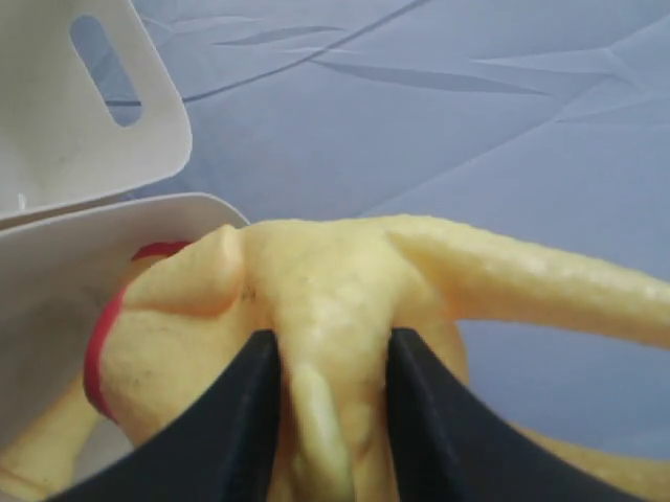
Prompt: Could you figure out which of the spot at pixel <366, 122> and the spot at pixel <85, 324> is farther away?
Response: the spot at pixel <366, 122>

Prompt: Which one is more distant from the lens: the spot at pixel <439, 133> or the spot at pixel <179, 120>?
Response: the spot at pixel <439, 133>

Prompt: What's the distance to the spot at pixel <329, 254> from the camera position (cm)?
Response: 11.7 cm

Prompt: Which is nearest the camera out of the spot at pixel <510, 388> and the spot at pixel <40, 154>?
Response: the spot at pixel <40, 154>

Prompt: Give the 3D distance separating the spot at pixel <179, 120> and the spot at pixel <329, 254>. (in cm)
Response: 24.0 cm

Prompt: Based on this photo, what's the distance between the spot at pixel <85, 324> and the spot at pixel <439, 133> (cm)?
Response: 31.3 cm

